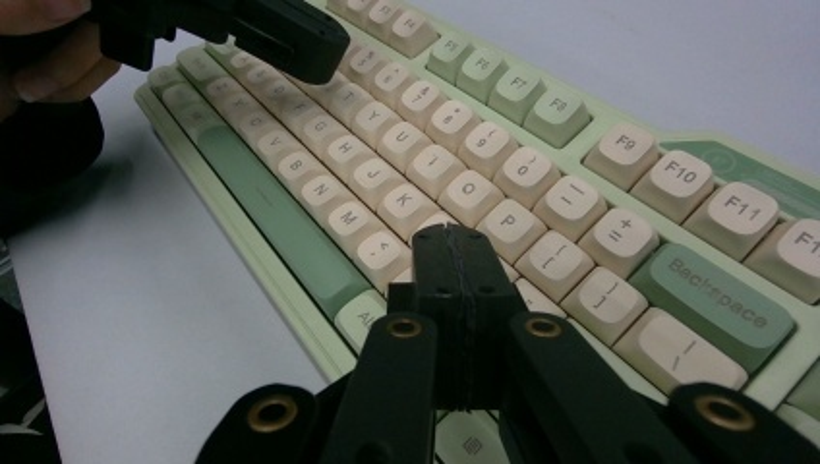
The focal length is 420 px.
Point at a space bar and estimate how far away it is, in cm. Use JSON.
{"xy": [331, 279], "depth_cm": 14.3}
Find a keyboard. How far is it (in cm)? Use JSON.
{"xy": [650, 227], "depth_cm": 12.5}
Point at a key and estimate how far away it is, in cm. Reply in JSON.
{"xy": [733, 219], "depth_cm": 12.0}
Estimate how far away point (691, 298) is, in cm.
11.4
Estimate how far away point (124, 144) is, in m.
0.248
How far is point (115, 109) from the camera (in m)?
0.269
